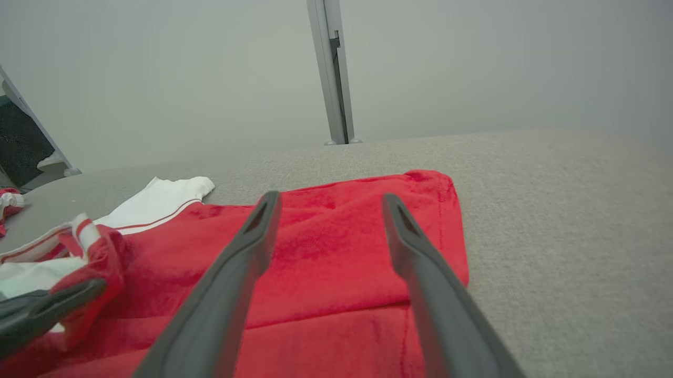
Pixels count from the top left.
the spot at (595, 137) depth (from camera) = 30.6 centimeters.
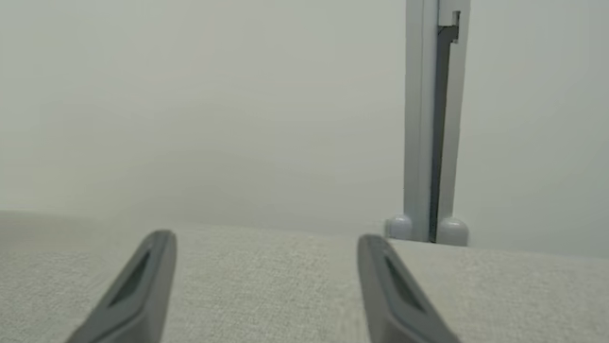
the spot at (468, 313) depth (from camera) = 26.7 centimeters.
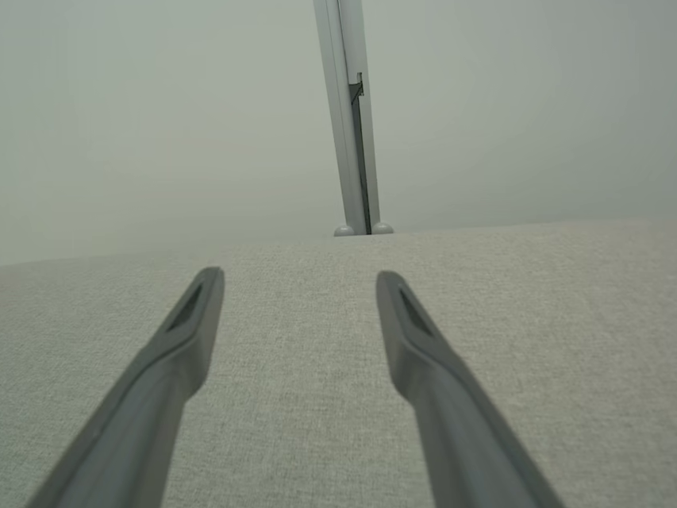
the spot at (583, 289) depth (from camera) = 29.4 centimeters.
